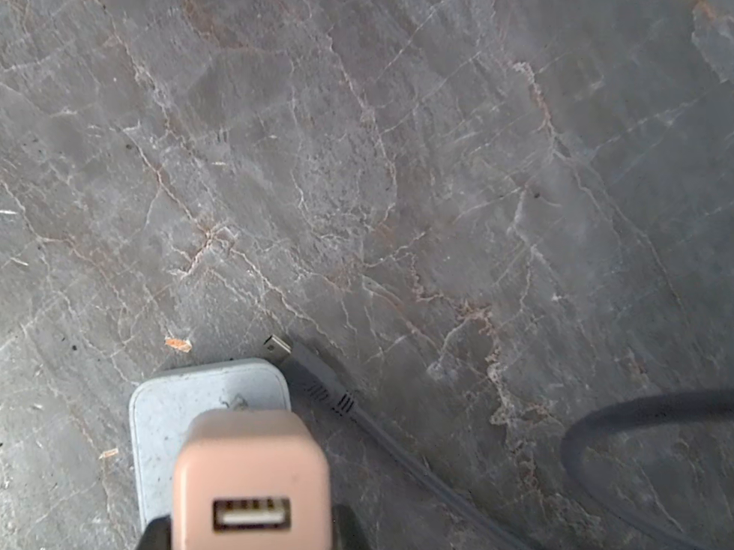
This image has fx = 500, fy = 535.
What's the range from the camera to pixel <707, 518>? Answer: 19.7 cm
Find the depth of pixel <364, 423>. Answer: 16.8 cm
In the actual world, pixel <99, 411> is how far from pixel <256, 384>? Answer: 5.8 cm
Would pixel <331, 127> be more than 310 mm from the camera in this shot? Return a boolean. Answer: false
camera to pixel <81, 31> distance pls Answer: 15.0 cm
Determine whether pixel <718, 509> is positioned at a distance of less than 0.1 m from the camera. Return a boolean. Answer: false
